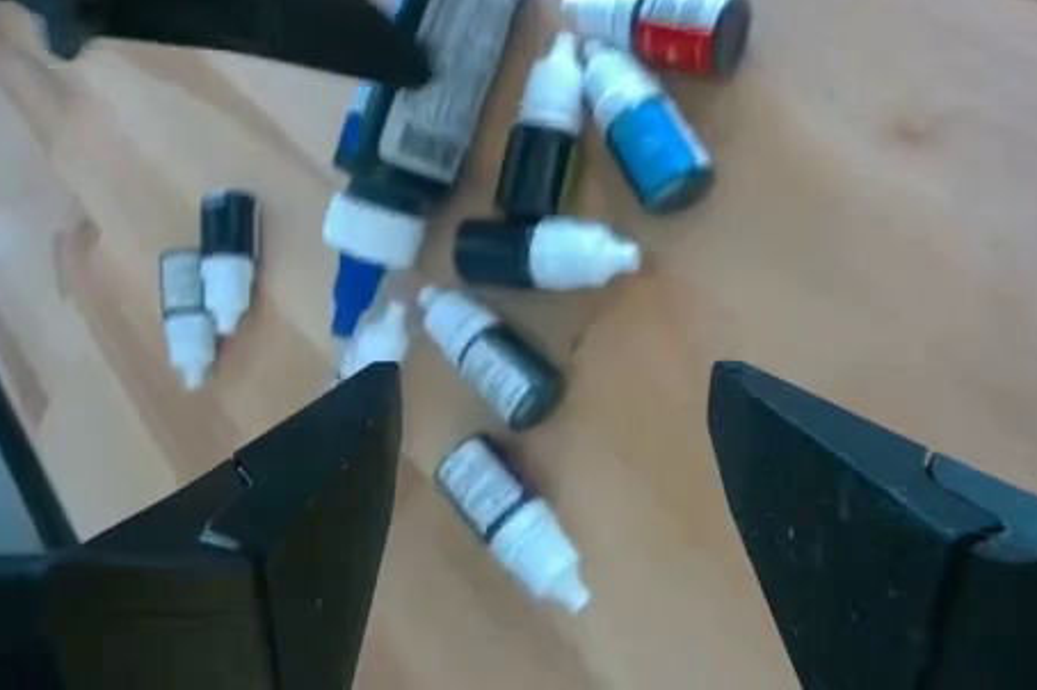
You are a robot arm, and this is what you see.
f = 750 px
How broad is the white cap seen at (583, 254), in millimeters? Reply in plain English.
The span of the white cap seen at (583, 254) from edge to edge is 16 millimeters.

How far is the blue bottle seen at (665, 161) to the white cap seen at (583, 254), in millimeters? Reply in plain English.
Taking depth into account, the blue bottle seen at (665, 161) and the white cap seen at (583, 254) are 30 millimeters apart.

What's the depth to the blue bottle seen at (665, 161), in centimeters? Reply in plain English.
The blue bottle seen at (665, 161) has a depth from the camera of 17.1 centimeters.

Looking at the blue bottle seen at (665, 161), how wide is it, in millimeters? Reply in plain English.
The width across the blue bottle seen at (665, 161) works out to 17 millimeters.

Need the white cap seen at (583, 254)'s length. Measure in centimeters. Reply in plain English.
The true length of the white cap seen at (583, 254), not its pixel size, is 2.7 centimeters.

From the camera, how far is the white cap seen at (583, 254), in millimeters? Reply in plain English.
Relative to the camera, the white cap seen at (583, 254) sits at a depth of 181 millimeters.

